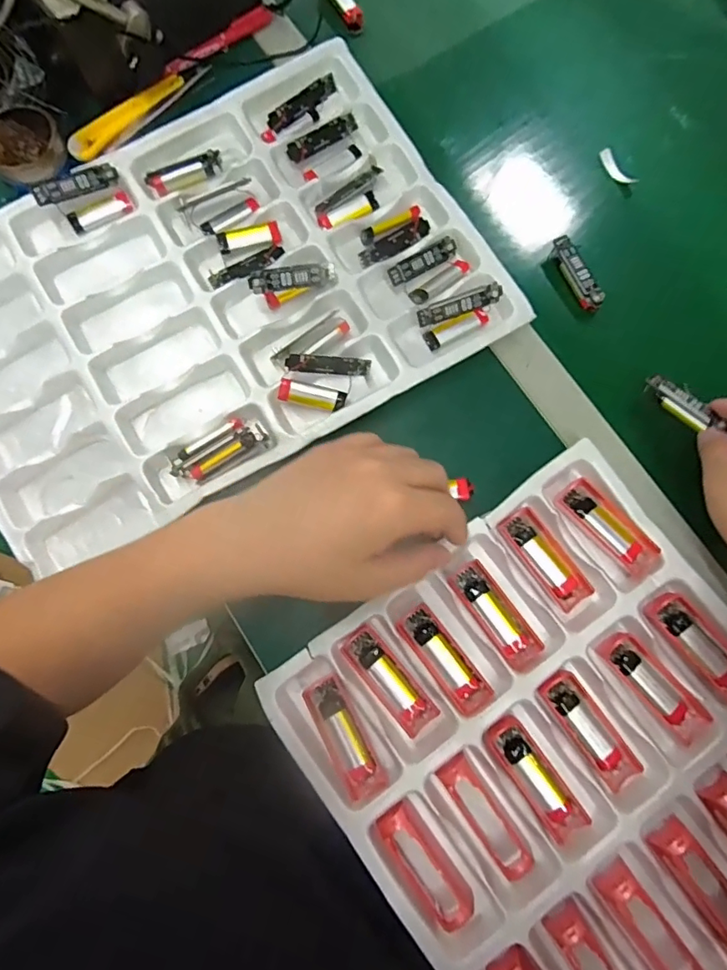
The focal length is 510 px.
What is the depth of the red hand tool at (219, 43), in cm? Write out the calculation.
Edge pixels: (168, 74), (274, 9)
True size across the line of sight ~ 11.8 cm
Apparent size = sqrt((274 - 168)**2 + (74 - 9)**2) = 124 px
Depth = focal length * true size / apparent size = 510 * 11.8 / 124 = 48.5 cm
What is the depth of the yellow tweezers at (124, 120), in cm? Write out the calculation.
Edge pixels: (71, 156), (181, 76)
True size across the line of sight ~ 12.5 cm
Apparent size = sqrt((181 - 71)**2 + (156 - 76)**2) = 136 px
Depth = focal length * true size / apparent size = 510 * 12.5 / 136 = 46.9 cm
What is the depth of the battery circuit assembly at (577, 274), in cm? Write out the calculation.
Edge pixels: (554, 239), (597, 310)
True size across the line of sight ~ 7.1 cm
Apparent size = sqrt((597 - 554)**2 + (310 - 239)**2) = 83 px
Depth = focal length * true size / apparent size = 510 * 7.1 / 83 = 43.6 cm
